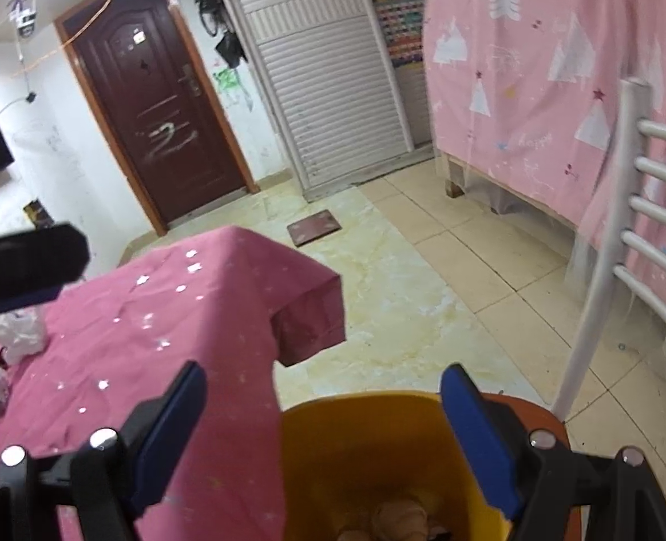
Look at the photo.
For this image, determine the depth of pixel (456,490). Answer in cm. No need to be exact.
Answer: Roughly 31 cm.
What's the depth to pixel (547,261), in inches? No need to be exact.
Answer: Pixel (547,261) sits about 47 in away.
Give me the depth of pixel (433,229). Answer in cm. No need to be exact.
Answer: It's 158 cm away.
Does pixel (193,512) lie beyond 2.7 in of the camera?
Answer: yep
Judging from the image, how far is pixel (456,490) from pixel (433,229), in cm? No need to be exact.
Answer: Approximately 138 cm.
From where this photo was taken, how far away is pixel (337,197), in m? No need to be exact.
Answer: Estimated at 2.14 m.
